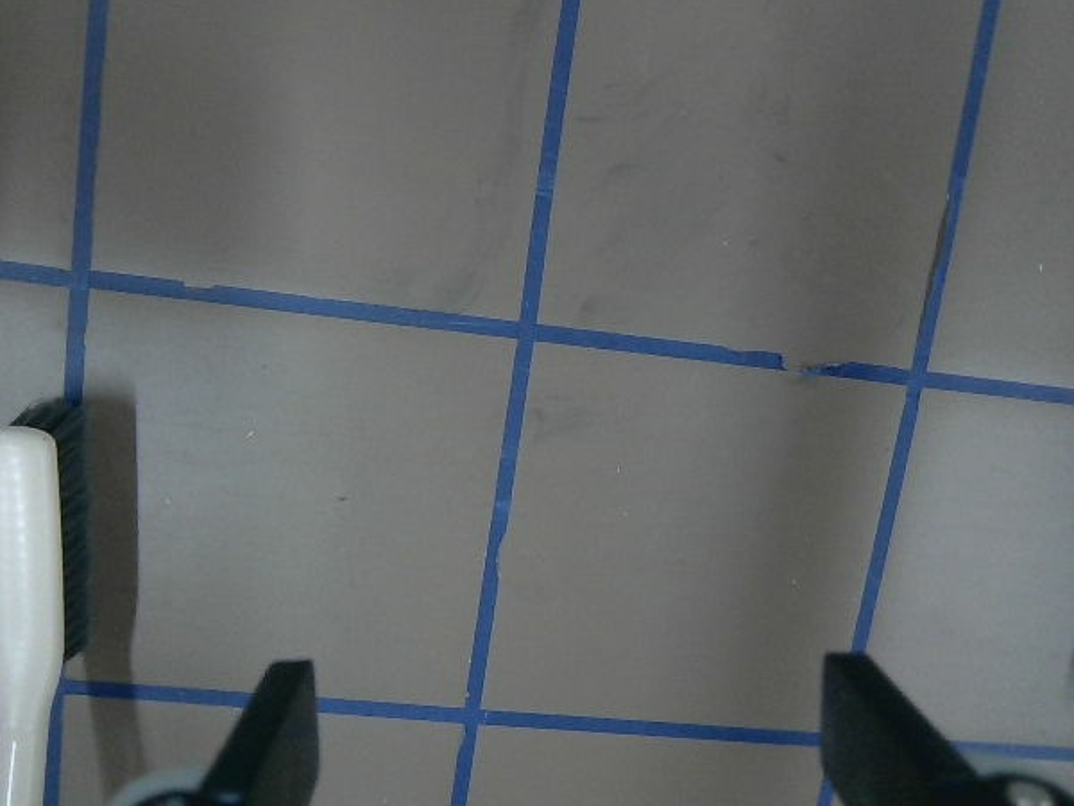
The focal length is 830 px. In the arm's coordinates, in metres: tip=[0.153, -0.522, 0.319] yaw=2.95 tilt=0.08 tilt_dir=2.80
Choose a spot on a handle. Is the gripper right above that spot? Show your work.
Handle: pixel (18, 473)
Spot straight below the gripper: (485, 419)
Offset right in the picture ≈ -0.233 m
Offset up in the picture ≈ -0.013 m
Picture right, in the arm's axes = (cos(yaw), sin(yaw)) = (cos(2.95), sin(2.95)) = (-0.982, 0.190)
Picture up, in the arm's axes = (-sin(yaw), cos(yaw)) = (-0.190, -0.982)
Move = offset right * picture right + offset up * picture up = -0.233 * (-0.982, 0.190) + (-0.013) * (-0.190, -0.982) = (0.231, -0.032) m
Target = tip + move = (0.153, -0.522) + (0.231, -0.032) = (0.384, -0.554) m
Distance to move = sqrt(0.231^2 + (-0.032)^2) = 0.233 m
Lined up (within 0.02 m)? 0.233 >= 0.02, so no
